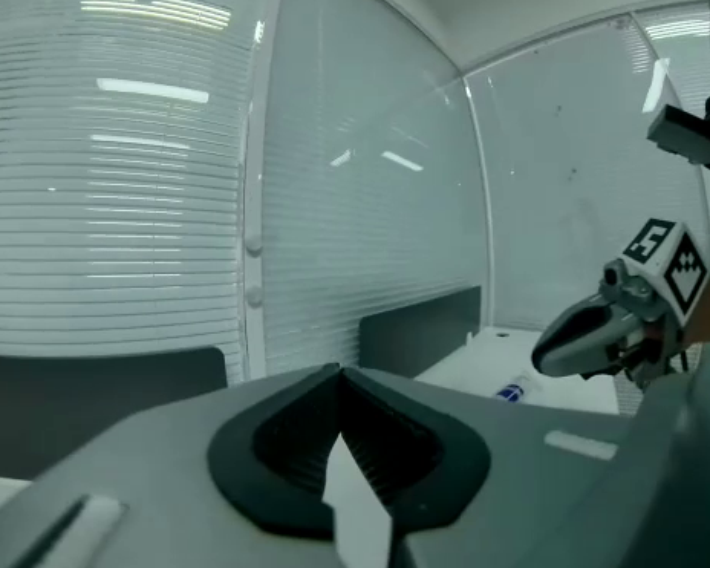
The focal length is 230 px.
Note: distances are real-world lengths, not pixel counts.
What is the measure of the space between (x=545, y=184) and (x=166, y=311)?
5.068ft

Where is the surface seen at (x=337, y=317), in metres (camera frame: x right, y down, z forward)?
(-0.041, 0.080, 0.547)

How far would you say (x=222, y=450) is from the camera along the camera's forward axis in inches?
1.89

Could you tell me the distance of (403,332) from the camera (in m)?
0.658

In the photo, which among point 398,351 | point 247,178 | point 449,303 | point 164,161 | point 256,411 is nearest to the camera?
point 256,411

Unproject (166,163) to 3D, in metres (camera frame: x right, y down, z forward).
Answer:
(-0.304, -0.189, 0.272)

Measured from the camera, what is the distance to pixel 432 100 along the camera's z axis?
2.685 ft

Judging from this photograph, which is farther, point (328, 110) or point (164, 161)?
point (328, 110)

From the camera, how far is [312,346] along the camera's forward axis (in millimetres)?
505

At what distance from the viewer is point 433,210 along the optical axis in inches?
31.91

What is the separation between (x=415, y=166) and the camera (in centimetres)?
73.1

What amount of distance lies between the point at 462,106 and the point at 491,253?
0.874 metres

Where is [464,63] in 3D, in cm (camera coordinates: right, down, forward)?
(73.9, -137.8, 102.5)

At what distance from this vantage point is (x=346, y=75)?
1.681 feet

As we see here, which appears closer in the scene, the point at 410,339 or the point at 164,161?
the point at 164,161

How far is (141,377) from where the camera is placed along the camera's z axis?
0.268 meters

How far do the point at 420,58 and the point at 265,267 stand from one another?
1177 millimetres

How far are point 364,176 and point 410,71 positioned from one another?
642 mm

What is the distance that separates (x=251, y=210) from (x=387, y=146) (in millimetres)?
486

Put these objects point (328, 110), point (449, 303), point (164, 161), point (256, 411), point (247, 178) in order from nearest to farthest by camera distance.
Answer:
point (256, 411)
point (164, 161)
point (247, 178)
point (328, 110)
point (449, 303)

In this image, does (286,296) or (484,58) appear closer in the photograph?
(286,296)

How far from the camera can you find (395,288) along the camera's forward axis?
0.686m

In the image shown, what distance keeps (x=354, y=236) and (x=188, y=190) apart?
0.378m
